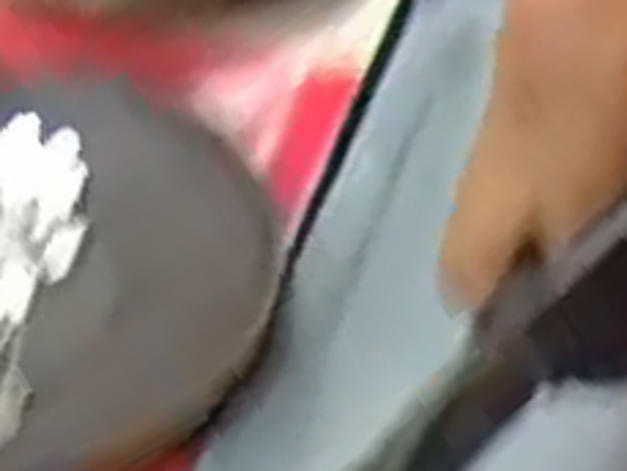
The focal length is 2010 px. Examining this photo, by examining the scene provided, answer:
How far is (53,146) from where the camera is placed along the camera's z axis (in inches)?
17.59

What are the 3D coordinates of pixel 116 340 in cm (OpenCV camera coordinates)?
(-4.0, 2.2, 41.5)

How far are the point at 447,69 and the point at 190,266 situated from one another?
76 millimetres

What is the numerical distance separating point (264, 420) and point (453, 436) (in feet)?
0.325

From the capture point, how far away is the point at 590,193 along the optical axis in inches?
12.53

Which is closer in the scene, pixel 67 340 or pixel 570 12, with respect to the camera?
pixel 570 12

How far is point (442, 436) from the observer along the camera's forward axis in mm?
301

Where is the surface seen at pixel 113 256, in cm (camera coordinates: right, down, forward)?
(-4.3, 0.4, 43.3)

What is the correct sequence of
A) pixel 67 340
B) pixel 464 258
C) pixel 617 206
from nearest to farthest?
pixel 617 206 → pixel 464 258 → pixel 67 340

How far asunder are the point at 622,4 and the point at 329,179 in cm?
14.1

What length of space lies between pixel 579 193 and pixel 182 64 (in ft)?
0.567

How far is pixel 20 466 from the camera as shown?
0.395 meters

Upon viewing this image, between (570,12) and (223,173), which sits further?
(223,173)

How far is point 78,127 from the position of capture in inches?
17.80

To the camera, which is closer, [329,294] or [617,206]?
[617,206]

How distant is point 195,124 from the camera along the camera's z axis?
1.505 ft

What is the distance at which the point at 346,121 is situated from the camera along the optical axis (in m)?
0.456

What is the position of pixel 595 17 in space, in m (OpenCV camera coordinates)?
(0.044, -0.034, 0.313)

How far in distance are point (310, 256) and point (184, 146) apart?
50 millimetres

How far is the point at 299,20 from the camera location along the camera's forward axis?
48.0cm

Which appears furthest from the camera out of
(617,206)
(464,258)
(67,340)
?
(67,340)

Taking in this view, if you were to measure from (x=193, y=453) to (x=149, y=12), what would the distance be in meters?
0.132

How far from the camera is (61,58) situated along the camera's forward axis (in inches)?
18.34
